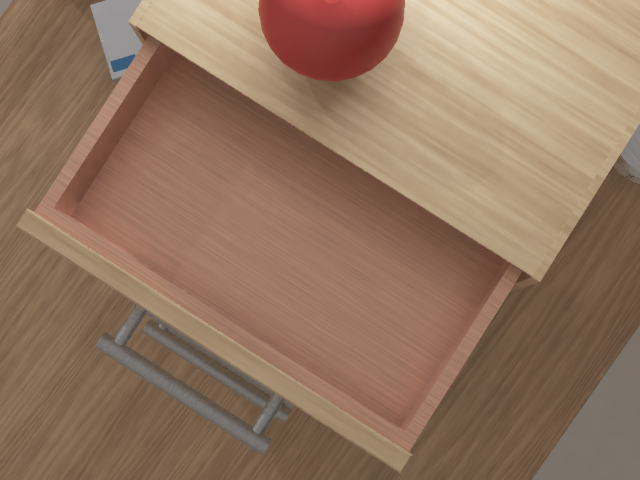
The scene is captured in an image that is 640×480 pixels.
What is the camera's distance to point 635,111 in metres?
0.895

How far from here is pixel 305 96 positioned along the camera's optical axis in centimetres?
89.8

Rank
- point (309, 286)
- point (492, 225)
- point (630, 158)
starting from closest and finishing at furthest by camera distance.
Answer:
point (492, 225)
point (309, 286)
point (630, 158)

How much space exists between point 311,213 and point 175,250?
0.085 metres

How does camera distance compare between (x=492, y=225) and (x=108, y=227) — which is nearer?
(x=492, y=225)

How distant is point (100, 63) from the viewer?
132.1 centimetres

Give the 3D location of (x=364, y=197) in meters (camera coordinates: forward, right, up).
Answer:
(0.973, 0.027, 0.026)

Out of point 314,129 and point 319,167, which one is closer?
point 314,129

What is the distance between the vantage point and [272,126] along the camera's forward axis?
3.204 ft

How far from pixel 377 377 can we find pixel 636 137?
41.2 centimetres

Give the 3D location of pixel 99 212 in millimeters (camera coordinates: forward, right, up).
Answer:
(974, -133, 17)

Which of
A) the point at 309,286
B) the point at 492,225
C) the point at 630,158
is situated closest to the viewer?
the point at 492,225

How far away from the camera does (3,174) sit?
131.6cm

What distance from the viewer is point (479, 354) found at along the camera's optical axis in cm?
130.2

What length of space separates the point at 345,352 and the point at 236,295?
0.074 m

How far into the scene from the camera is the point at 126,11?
1.273 meters

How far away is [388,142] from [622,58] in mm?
138

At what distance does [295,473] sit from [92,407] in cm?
17.1

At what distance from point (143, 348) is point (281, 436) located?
132 millimetres

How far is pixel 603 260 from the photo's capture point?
1.306 meters

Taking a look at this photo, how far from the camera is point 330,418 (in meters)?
0.892

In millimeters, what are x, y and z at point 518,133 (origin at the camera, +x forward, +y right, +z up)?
(895, 110, 59)
